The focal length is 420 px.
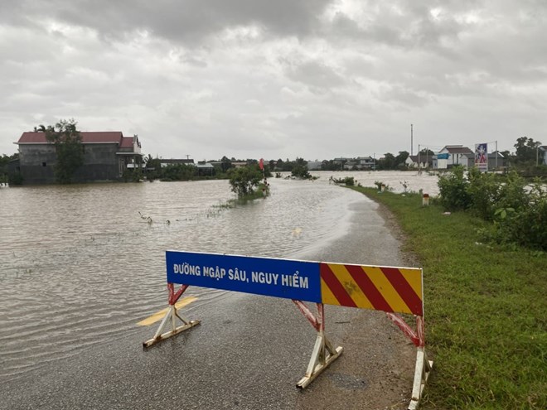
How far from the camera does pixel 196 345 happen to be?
194 inches

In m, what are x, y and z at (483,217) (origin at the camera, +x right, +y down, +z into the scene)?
(6.98, 0.41, 13.96)

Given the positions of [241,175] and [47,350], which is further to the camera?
[241,175]

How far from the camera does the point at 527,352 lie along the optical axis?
415 cm

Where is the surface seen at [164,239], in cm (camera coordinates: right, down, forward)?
(-350, 112, 1348)

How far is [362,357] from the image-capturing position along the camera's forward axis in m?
4.46

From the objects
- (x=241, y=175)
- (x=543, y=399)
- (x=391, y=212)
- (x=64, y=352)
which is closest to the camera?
(x=543, y=399)

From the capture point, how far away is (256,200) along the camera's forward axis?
31547 millimetres

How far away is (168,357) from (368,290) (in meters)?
2.31

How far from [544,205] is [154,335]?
815 centimetres

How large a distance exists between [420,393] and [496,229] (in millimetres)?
8058

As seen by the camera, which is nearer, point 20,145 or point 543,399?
point 543,399

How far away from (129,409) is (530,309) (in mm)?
4804

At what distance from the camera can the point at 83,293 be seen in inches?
295

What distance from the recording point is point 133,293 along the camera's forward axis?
7.39 metres

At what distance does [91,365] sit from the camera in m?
4.50

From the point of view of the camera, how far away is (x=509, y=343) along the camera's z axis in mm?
4336

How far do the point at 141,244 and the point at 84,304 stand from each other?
5917 millimetres

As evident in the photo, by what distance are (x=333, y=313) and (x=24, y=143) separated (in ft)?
277

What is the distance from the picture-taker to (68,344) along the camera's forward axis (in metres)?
5.23

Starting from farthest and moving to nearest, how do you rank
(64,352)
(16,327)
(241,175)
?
(241,175) > (16,327) > (64,352)

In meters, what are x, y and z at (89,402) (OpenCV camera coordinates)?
(-1.62, 1.74, 3.70)

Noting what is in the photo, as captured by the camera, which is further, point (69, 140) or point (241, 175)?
point (69, 140)
